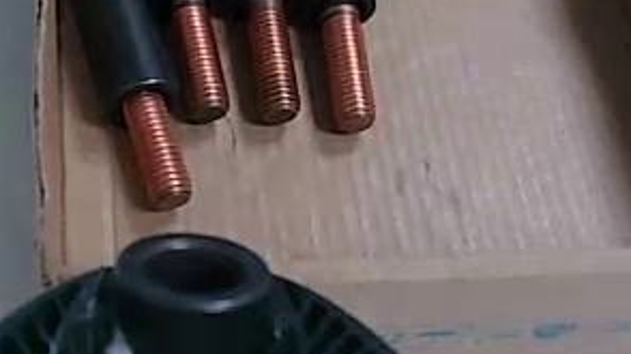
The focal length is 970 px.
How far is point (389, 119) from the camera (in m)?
0.23
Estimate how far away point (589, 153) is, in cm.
22.8
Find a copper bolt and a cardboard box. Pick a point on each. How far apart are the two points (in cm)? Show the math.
Copper bolt: pixel (344, 43), depth ≈ 22.6 cm
Cardboard box: pixel (621, 161), depth ≈ 22.7 cm
Offset across the image ≈ 7.0 cm
Depth offset = 22.7 - 22.6 = 0.1 cm
Straight-line distance = sqrt(offset across the image^2 + depth offset^2) = sqrt(7.0^2 + 0.1^2) = 7.0 cm
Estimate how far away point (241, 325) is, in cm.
11.7
